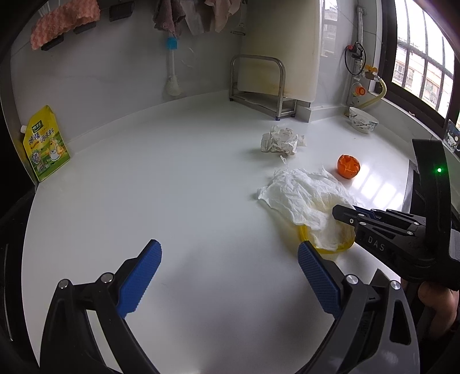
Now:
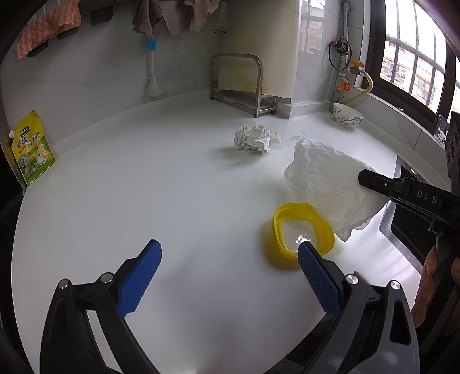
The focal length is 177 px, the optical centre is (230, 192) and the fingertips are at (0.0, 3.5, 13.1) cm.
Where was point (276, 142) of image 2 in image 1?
[302, 145]
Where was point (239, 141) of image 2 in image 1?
[267, 144]
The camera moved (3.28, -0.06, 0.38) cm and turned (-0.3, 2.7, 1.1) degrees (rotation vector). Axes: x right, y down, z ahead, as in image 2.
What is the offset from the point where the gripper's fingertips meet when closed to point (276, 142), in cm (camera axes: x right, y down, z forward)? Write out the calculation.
Same point in image 1: (302, 145)
Lens distortion: too large to triangulate
Depth by eye ~ 30.0 cm
Right of the camera ~ 8.4 cm
Down from the camera ~ -9.1 cm
From the fingertips = (right, down, depth) - fingertips = (8.4, -9.1, 30.0) - (0.0, 3.5, 13.1) = (8.4, -12.6, 16.9) cm
Would closing now pinch that exact spot? no
